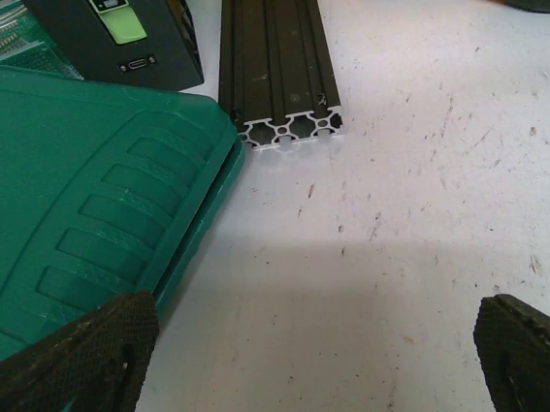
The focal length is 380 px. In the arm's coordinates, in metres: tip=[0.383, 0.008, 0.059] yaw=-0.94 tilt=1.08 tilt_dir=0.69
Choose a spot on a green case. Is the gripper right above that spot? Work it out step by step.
Green case: pixel (117, 174)
Going straight down, the gripper lands at: (336, 358)
Gap right in the image: about -0.070 m
Gap up in the image: about 0.051 m
Image right, in the arm's axes = (cos(yaw), sin(yaw)) = (cos(-0.94), sin(-0.94)) = (0.590, -0.808)
Image up, in the arm's axes = (-sin(yaw), cos(yaw)) = (0.808, 0.590)
Move = gap right * image right + gap up * image up = -0.070 * (0.590, -0.808) + 0.051 * (0.808, 0.590) = (0.000, 0.087) m
New position = tip + move = (0.383, 0.008) + (0.000, 0.087) = (0.383, 0.095) m
Distance to move = sqrt(0.000^2 + 0.087^2) = 0.087 m
Lined up (within 0.02 m)? 0.087 >= 0.02, so no
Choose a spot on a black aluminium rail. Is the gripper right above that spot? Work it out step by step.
Black aluminium rail: pixel (278, 92)
Going straight down, the gripper lands at: (336, 358)
Gap right in the image: about -0.023 m
Gap up in the image: about 0.117 m
Image right, in the arm's axes = (cos(yaw), sin(yaw)) = (cos(-0.94), sin(-0.94)) = (0.590, -0.808)
Image up, in the arm's axes = (-sin(yaw), cos(yaw)) = (0.808, 0.590)
Move = gap right * image right + gap up * image up = -0.023 * (0.590, -0.808) + 0.117 * (0.808, 0.590) = (0.081, 0.088) m
New position = tip + move = (0.383, 0.008) + (0.081, 0.088) = (0.464, 0.096) m
Distance to move = sqrt(0.081^2 + 0.088^2) = 0.120 m
Lined up (within 0.02 m)? 0.120 >= 0.02, so no
